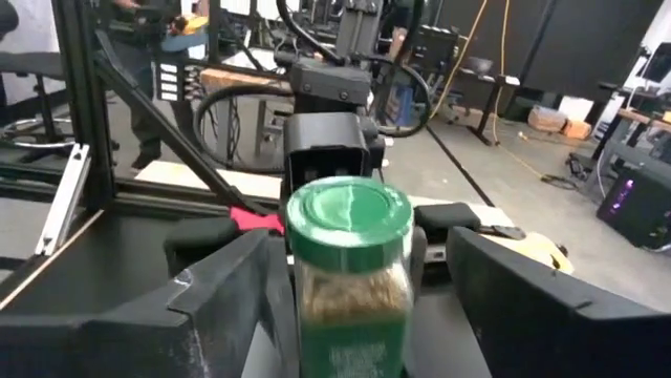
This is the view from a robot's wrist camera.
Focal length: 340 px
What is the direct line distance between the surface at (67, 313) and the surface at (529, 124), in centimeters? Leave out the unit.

589.7

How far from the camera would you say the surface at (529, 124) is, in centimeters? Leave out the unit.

515.1

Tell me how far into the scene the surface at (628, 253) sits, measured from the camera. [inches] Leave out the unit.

97.5

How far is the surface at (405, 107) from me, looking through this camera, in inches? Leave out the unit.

147.5

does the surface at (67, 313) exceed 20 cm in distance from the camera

Yes.

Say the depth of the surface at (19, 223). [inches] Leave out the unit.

18.4

